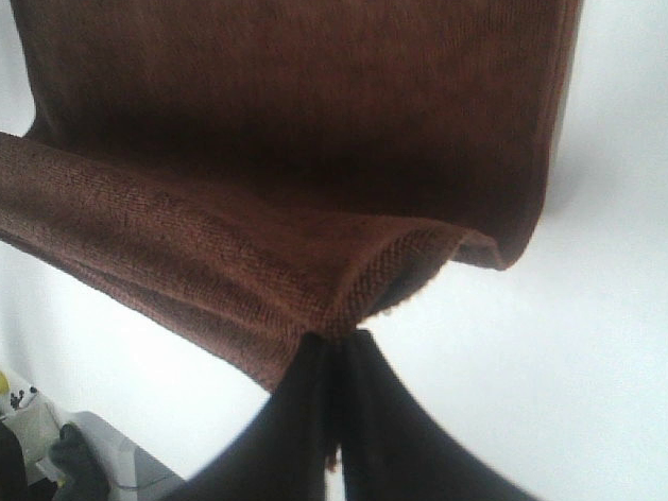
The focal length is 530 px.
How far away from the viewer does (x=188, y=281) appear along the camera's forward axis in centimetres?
15.4

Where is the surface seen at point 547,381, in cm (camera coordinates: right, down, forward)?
(7.8, 4.8, 19.8)

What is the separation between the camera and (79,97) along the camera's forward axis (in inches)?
11.73

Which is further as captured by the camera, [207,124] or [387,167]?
[207,124]

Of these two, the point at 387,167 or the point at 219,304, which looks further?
the point at 387,167

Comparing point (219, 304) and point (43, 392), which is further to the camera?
point (43, 392)

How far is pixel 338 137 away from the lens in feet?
0.704

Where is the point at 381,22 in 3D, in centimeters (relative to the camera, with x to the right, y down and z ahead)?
(1.7, -8.1, 18.8)

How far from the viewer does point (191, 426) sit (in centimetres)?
34.8

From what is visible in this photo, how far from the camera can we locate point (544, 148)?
172 mm

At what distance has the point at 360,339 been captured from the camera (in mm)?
111

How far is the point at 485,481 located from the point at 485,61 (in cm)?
14.4

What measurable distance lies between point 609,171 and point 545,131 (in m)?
0.023

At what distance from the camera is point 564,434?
0.202 meters

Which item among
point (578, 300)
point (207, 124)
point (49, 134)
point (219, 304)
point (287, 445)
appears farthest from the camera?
point (49, 134)

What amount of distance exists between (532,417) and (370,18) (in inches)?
6.34

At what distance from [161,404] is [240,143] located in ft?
0.674

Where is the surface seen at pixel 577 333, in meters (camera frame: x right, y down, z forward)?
(0.084, 0.029, 0.186)

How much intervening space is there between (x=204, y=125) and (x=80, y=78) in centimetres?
9.3

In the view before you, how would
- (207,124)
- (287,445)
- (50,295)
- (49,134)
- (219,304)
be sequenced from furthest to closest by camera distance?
(50,295) → (49,134) → (207,124) → (219,304) → (287,445)

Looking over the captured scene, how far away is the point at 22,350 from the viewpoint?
469mm

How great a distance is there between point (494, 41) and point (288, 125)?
0.299ft

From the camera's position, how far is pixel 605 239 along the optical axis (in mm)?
170
